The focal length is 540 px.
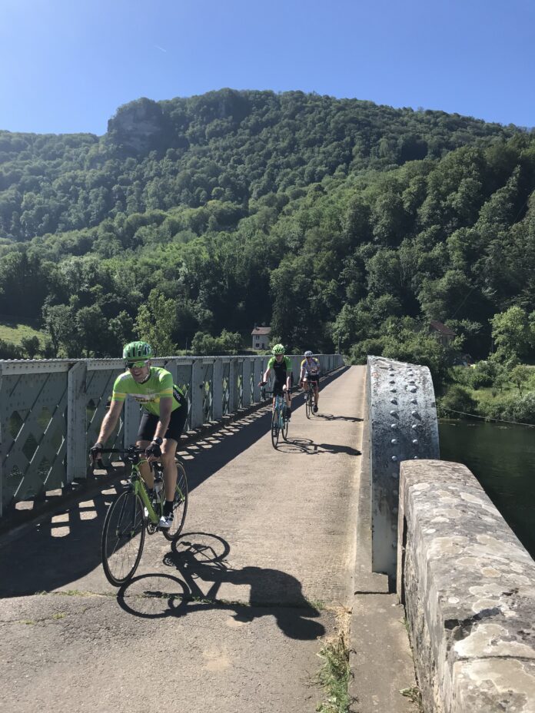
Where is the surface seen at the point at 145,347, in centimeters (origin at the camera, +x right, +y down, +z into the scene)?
(-95, -7, 425)

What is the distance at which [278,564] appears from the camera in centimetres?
409

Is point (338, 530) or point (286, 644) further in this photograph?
point (338, 530)

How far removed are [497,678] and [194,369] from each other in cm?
878

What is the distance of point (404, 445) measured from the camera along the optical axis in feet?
10.4

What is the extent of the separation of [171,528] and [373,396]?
2.37m

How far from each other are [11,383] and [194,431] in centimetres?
494

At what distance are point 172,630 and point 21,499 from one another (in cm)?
269

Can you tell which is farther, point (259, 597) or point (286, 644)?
point (259, 597)

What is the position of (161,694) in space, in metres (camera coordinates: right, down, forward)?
(-0.48, 1.54, 2.48)

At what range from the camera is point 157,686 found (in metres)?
2.54

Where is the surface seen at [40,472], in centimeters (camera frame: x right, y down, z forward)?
(-224, 114, 535)

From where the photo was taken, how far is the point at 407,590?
2.70m

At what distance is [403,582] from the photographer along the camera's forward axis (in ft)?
9.54

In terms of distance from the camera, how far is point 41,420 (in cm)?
527

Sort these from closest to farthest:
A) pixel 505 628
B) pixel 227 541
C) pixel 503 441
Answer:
pixel 505 628, pixel 227 541, pixel 503 441

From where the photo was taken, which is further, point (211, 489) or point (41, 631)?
point (211, 489)

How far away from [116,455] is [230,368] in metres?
5.58

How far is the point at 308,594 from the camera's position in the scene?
3561 mm

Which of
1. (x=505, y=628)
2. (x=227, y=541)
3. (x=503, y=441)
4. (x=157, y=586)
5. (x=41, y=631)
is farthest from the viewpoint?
(x=503, y=441)

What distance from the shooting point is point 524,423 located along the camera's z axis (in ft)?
191

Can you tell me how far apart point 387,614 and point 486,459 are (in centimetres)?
4162

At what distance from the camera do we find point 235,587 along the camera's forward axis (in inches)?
144
